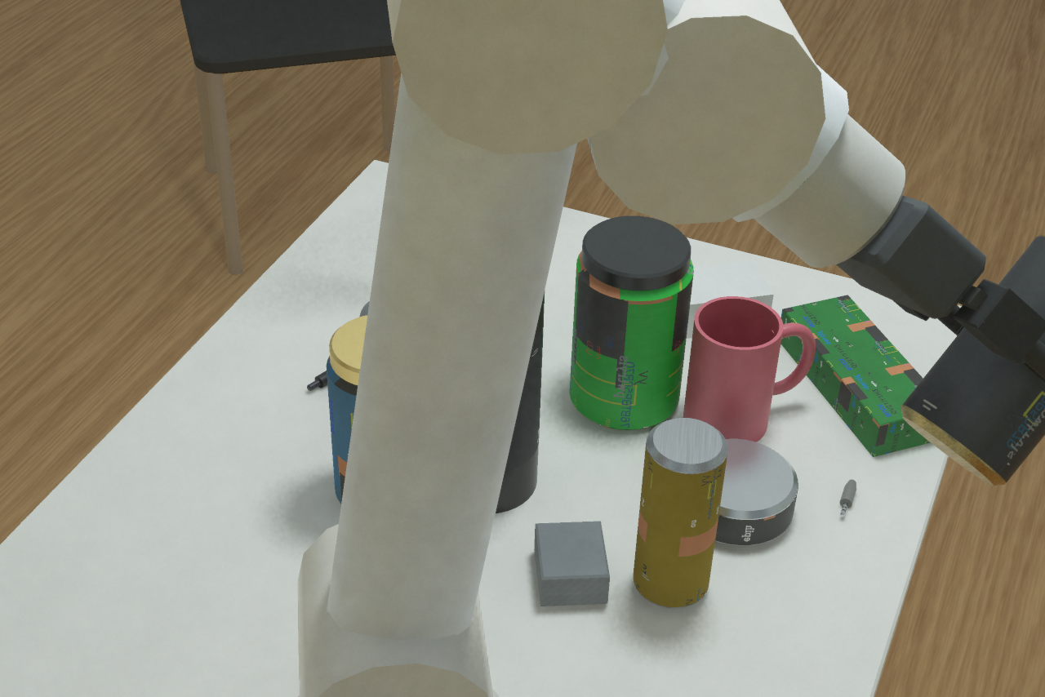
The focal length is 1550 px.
<question>Point [418, 576]: more than 40 centimeters from the lens or not? Yes or no?</question>
<answer>yes</answer>
<question>How far does the camera sit from the can seen at [755, 495] (centimeters)? A rough figure will do. Tell me briefly.</question>
<answer>111 centimeters, roughly.</answer>
<question>How far does the camera sit from point [277, 63] (centimeters)? A rough figure will do. Tell me briefly.</question>
<answer>Roughly 273 centimeters.</answer>
